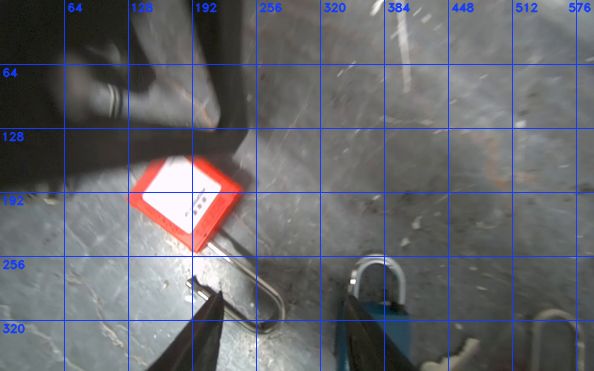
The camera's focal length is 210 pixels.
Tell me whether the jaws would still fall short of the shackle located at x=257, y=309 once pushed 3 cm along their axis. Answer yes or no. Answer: No.
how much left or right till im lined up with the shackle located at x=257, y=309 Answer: Left: 1.4 cm.
